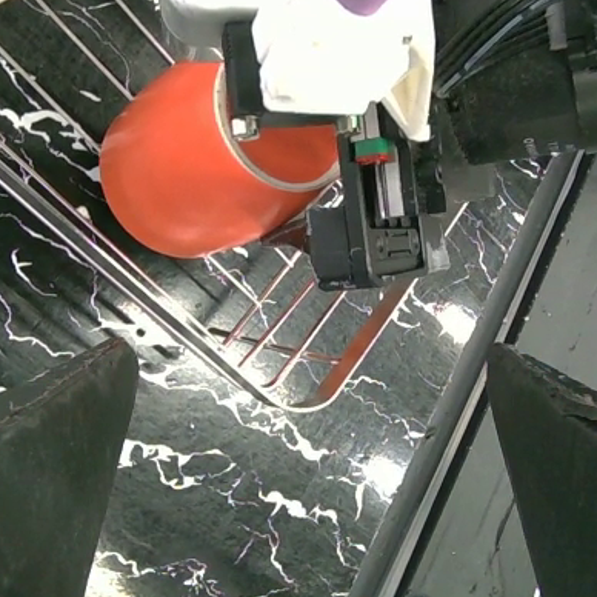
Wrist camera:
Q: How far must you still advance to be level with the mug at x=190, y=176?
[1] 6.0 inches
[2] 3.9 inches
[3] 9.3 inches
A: 2
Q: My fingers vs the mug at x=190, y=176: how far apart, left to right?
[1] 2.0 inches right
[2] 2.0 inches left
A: 2
